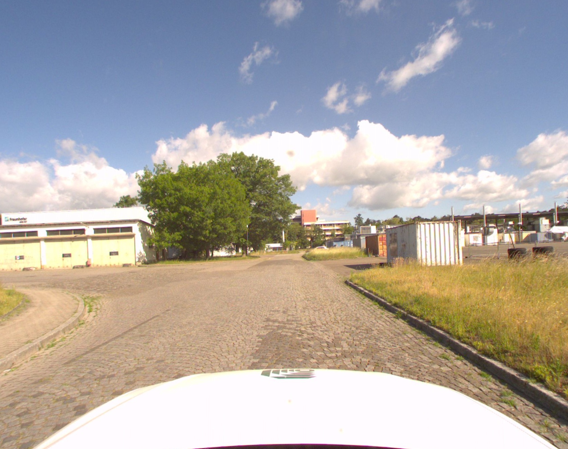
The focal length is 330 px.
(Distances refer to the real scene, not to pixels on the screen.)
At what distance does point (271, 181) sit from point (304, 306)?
49.8 metres

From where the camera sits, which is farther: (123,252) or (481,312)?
(123,252)

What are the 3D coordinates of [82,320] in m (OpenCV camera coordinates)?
(-5.25, 2.46, 8.36)

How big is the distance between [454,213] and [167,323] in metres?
78.4

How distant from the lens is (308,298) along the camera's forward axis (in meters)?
9.83

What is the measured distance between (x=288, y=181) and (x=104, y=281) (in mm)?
39667

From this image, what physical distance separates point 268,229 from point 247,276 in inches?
1510

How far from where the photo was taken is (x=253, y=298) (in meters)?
10.00

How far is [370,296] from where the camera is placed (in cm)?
994

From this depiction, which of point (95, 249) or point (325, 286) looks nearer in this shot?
point (325, 286)

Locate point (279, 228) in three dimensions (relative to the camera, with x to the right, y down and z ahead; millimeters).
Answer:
(-903, 846, 57665)

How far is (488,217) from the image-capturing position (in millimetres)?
78442

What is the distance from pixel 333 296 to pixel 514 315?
572 cm

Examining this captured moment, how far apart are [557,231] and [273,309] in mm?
86166

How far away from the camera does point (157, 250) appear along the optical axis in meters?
39.6

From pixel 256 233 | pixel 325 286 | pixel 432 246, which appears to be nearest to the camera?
pixel 325 286

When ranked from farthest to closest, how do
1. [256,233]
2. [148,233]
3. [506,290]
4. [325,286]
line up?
1. [256,233]
2. [148,233]
3. [325,286]
4. [506,290]

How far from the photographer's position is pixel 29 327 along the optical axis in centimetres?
680

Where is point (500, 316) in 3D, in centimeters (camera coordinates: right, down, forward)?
(341, 143, 508)

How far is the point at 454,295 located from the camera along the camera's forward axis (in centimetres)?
679

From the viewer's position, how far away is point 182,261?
42151 millimetres

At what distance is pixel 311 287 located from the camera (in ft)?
42.4
